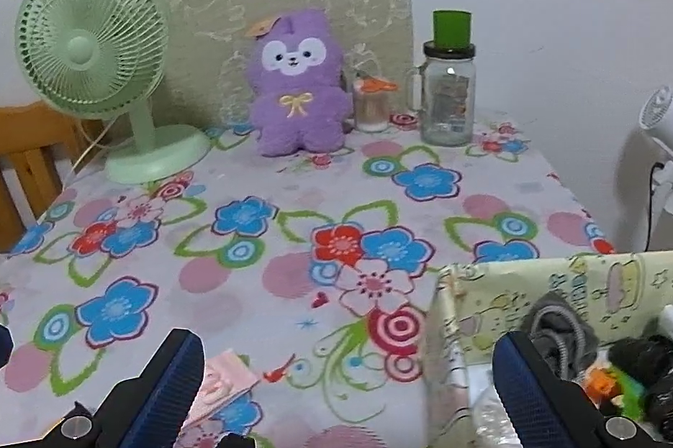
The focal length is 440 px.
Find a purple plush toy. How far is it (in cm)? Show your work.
Location: (300, 108)
Opposite edges: (250, 86), (339, 78)
Span in pixels = sqrt((339 - 250)^2 + (86 - 78)^2) = 89 px
Actual span: about 12.7 cm
Distance = focal length * actual span / span in pixels = 440 * 12.7 / 89 = 62.8 cm
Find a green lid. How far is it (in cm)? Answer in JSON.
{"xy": [452, 24], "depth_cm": 52.3}
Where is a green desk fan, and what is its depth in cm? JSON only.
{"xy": [92, 30], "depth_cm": 41.7}
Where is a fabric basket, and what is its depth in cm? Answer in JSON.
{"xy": [480, 303], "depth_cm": 25.8}
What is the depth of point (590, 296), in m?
0.254
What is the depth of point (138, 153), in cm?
60.9
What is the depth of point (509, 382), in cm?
10.2
